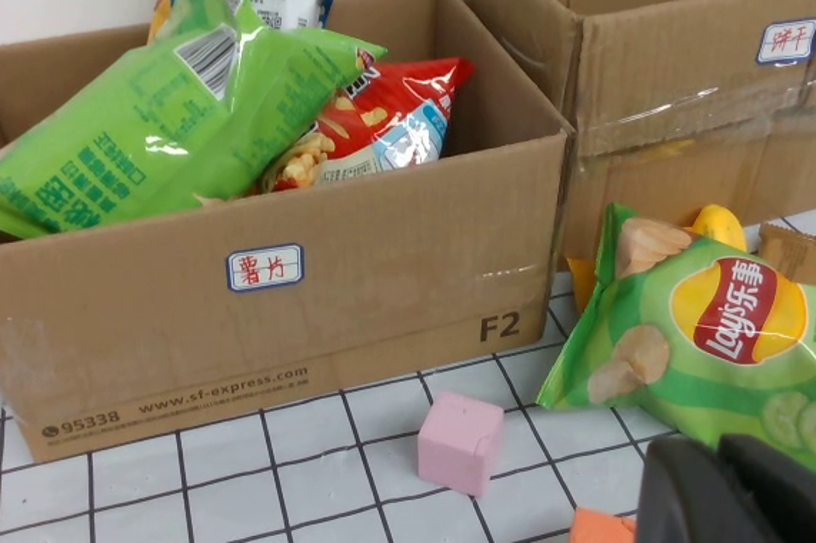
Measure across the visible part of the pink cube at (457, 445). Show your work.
Physical size ≈ 4.7 cm
Edge pixels: (445, 485), (473, 399)
Size in the image = √((473 − 445)² + (485 − 399)²) = 90 px
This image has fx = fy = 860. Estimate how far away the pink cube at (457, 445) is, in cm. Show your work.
Distance = focal length × physical size ÷ size in the image = 860 × 4.7 ÷ 90 = 44.9 cm
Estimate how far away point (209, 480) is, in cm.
46.6
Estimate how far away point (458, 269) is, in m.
0.46
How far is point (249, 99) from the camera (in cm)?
40.3
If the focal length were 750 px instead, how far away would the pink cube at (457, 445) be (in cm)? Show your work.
Distance = focal length × physical size ÷ size in the image = 750 × 4.7 ÷ 90 = 39.2 cm
